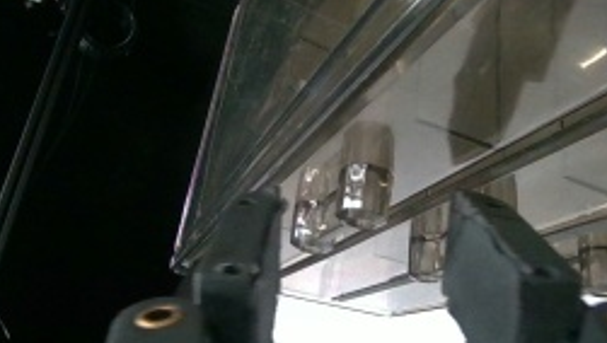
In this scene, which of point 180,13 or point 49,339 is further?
point 180,13

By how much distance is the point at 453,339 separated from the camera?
7.97 inches

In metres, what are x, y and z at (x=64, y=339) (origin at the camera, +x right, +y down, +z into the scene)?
(-0.508, 0.358, 1.107)

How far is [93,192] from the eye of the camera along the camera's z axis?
122.6 centimetres

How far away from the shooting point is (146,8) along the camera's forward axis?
4.782ft

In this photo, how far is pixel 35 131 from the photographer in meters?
1.160

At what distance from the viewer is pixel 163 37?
1451 mm

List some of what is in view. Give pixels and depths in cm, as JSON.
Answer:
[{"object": "drawer knob", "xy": [361, 187], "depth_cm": 8.9}]

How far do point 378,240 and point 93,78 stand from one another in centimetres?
133.0

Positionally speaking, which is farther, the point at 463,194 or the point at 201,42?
the point at 201,42

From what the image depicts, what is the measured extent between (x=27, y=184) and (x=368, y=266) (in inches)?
44.36

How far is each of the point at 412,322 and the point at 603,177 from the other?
15.6cm

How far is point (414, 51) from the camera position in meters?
0.077

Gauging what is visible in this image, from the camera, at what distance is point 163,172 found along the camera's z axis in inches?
51.89

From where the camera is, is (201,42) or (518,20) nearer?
(518,20)

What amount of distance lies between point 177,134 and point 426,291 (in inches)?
48.92

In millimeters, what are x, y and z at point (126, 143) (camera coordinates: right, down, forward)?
(-434, -67, 1304)

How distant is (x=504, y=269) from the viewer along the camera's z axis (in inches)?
2.76
